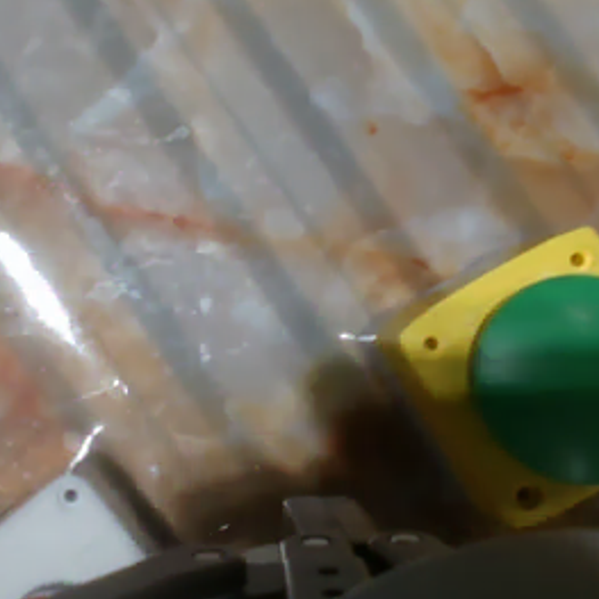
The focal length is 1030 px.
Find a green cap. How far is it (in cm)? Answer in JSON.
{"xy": [579, 363], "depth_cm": 29.4}
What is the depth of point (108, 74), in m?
0.387
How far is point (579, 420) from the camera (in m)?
0.293
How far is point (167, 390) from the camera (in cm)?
38.2
